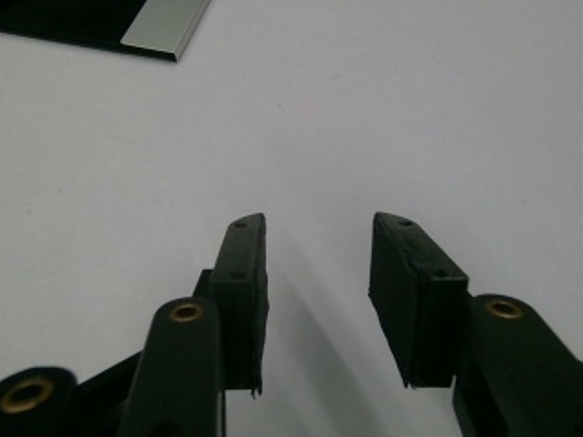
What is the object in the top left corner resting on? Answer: The pale surface
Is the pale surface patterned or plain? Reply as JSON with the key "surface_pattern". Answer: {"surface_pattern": "plain"}
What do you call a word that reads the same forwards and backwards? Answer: A palindrome
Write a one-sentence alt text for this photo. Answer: An open black two-fingered gripper reaches over a plain pale surface, with part of a flat black and silver object at the top left.
Which sits further from the lens, point 512,339 or the point at 159,28? Answer: The point at 159,28
